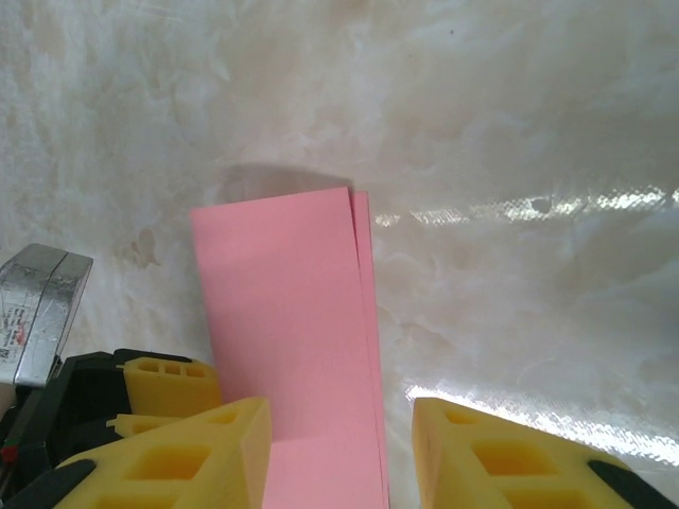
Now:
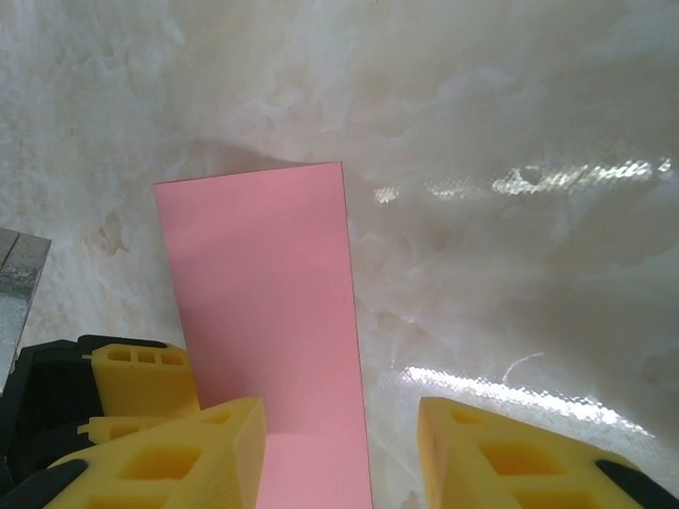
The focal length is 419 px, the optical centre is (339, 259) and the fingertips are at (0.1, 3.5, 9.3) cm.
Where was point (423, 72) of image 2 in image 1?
[449, 116]
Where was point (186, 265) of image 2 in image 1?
[216, 280]
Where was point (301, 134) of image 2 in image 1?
[337, 163]
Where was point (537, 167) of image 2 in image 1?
[547, 198]
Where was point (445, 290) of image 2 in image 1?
[465, 302]
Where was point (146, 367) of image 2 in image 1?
[172, 378]
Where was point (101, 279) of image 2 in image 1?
[129, 290]
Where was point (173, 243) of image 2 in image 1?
[205, 259]
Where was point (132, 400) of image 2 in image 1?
[158, 403]
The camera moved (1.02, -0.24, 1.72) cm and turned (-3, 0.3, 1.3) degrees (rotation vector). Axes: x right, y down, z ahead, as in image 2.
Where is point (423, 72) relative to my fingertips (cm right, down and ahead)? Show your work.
Match in image 1: (449, 116)
Lens distortion: small
Without the rotation = (449, 116) rotated by (3, -0.3, -1.3) degrees = (445, 89)
Parallax in x = 445 − 423 = 22 px
Pixels from centre = 445 − 339 = 106 px
Depth = (focal length × move right − pixels from centre × move ahead) / parallax = (419 × 1.02 − 106 × 1.72) / 22 = (427.38 − 182.32) / 22 = 245.06 / 22 = 11.1 cm
Right of the camera = (x − centre x) × depth / focal length = (423 − 339) × 11.1 / 419 = 2.2 cm
Down from the camera = (y − centre y) × depth / focal length = (72 − 259) × 11.1 / 419 = -5.0 cm
Offset = (right, down, depth) − fingertips = (2.2, -5.0, 11.1) − (0.1, 3.5, 9.3) = (2.1, -8.5, 1.8) cm
Would closing now pinch that exact spot? no
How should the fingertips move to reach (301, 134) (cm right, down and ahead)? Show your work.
Match in image 1: (337, 163)
Lens distortion: small
Without the rotation = (337, 163) rotated by (3, -0.3, -1.3) degrees = (332, 140)
Parallax in x = 332 − 301 = 31 px
Pixels from centre = 332 − 339 = -7 px
Depth = (focal length × move right − pixels from centre × move ahead) / parallax = (419 × 1.02 − (-7) × 1.72) / 31 = (427.38 − (-12.04)) / 31 = 439.42 / 31 = 14.2 cm
Right of the camera = (x − centre x) × depth / focal length = (301 − 339) × 14.2 / 419 = -1.3 cm
Down from the camera = (y − centre y) × depth / focal length = (134 − 259) × 14.2 / 419 = -4.2 cm
Offset = (right, down, depth) − fingertips = (-1.3, -4.2, 14.2) − (0.1, 3.5, 9.3) = (-1.4, -7.7, 4.9) cm
Would closing now pinch that exact spot? no
